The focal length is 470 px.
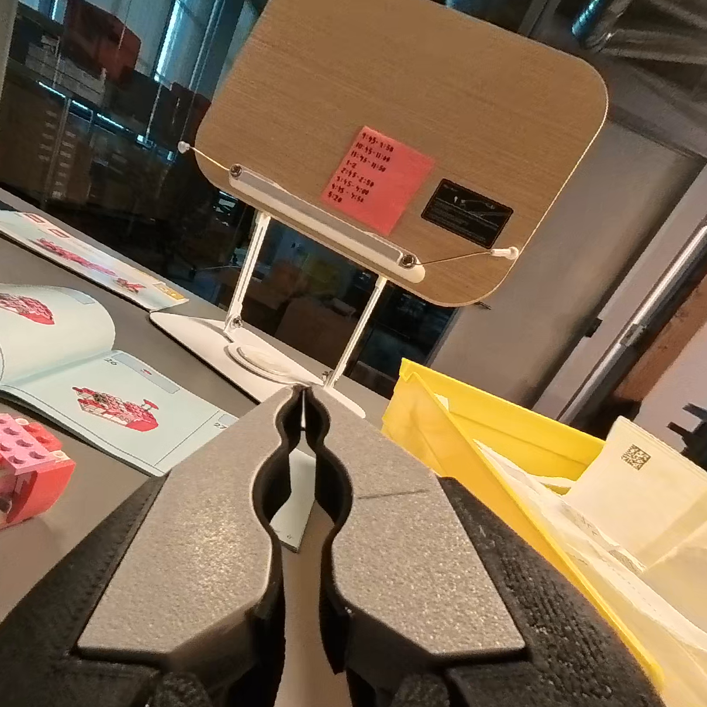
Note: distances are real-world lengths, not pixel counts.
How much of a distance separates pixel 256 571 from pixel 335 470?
0.031 metres

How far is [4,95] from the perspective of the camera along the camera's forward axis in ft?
10.565

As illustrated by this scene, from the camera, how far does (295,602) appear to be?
8.36 inches

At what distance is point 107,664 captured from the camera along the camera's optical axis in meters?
0.054

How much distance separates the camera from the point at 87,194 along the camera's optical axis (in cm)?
387.2

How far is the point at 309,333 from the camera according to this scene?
299.5 cm

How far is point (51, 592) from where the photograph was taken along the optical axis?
6.3 centimetres

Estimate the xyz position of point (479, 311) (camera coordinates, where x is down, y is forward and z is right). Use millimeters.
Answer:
(-286, 4111, 993)

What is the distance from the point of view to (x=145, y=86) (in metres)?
4.140

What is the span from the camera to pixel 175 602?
6.3cm

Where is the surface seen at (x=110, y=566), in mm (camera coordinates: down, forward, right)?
(35, 68, -40)

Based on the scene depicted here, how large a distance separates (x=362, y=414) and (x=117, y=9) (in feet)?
16.020

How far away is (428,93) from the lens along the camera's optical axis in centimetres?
48.8

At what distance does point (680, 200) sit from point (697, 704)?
4.360 m

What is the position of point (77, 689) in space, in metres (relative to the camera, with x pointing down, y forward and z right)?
(0.043, 0.050, -0.035)
